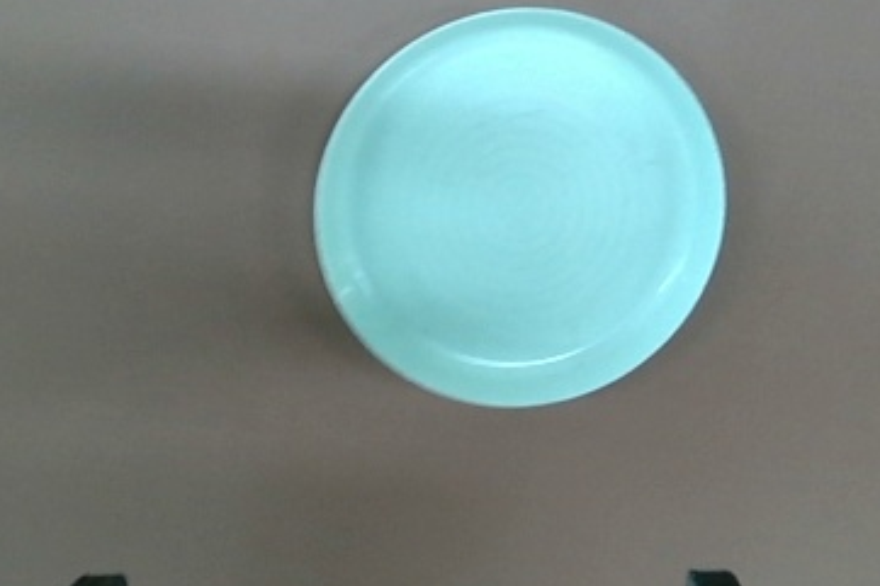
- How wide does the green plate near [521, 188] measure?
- Approx. 18.5 cm
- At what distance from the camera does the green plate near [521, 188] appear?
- Approx. 43.4 cm
